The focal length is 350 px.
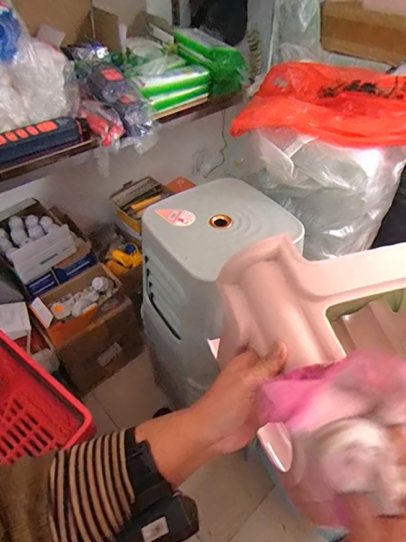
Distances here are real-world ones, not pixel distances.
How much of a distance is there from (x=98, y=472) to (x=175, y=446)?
0.078 m

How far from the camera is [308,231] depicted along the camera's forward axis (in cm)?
77.9

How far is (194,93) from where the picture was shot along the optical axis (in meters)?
0.863

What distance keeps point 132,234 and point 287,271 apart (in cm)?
86.0

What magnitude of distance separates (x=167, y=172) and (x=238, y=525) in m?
1.109

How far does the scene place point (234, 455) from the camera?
949 millimetres

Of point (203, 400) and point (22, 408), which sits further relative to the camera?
point (22, 408)

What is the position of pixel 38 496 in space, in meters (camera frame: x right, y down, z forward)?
(-0.150, 0.205, 0.327)

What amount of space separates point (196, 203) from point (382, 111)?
43.9 cm

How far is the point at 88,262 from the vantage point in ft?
3.363

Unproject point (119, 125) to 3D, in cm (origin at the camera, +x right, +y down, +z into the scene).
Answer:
(-17.1, -29.9, 71.9)

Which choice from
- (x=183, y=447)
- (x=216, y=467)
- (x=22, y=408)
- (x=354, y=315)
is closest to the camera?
(x=183, y=447)

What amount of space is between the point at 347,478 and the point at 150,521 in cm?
17.4

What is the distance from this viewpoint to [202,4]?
102.1cm

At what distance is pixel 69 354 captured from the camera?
0.969 m

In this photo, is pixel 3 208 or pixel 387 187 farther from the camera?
pixel 3 208

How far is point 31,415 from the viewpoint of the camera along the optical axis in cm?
77.3

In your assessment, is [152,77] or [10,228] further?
[10,228]

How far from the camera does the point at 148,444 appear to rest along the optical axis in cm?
35.1

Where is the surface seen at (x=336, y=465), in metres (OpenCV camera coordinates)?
(0.098, 0.144, 0.268)

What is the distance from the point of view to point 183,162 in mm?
1333

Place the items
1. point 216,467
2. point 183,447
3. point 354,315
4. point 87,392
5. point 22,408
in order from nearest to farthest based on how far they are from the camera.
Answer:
point 183,447, point 354,315, point 22,408, point 216,467, point 87,392

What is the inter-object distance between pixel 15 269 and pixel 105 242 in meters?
0.342
